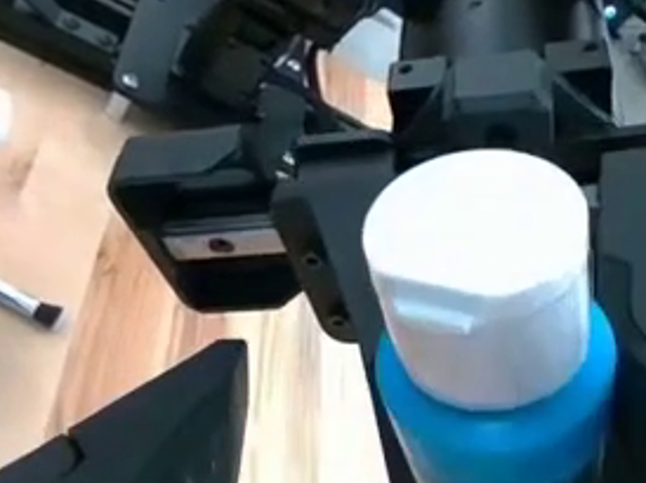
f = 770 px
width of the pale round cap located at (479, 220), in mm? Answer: 25 millimetres
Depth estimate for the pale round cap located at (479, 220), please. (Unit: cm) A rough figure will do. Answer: 9 centimetres
